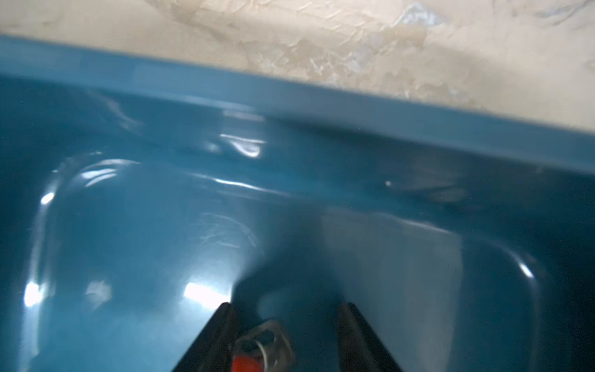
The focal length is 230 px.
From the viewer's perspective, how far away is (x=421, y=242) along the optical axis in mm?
109

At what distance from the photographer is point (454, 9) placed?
0.128 metres

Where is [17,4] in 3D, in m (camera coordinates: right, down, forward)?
(-0.168, -0.102, 0.131)

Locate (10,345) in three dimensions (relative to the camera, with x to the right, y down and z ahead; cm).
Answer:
(-13.5, 7.0, 10.3)

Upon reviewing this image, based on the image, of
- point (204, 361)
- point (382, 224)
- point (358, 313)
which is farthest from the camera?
point (382, 224)

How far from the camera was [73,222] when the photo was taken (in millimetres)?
103

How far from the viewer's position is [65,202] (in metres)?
0.104

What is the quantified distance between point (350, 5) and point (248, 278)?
0.467ft

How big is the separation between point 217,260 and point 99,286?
5.8 cm

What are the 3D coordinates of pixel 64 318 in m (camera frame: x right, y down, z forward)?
(-0.111, 0.059, 0.106)

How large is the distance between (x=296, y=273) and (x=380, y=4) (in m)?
0.138

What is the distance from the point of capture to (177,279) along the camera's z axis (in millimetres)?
107

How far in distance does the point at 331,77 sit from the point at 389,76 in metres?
0.030

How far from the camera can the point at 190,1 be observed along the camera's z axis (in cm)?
13.0

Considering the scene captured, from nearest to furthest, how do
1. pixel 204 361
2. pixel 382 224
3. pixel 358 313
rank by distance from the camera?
pixel 204 361 → pixel 358 313 → pixel 382 224

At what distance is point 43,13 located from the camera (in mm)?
131

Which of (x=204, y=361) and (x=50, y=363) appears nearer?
(x=204, y=361)

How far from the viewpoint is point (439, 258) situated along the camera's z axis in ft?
0.356

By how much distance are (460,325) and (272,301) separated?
0.083 meters

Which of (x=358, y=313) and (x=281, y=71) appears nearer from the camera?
(x=358, y=313)

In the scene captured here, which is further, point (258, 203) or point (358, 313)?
point (258, 203)

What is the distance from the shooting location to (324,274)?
0.108 metres

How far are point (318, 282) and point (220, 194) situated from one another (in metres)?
0.059
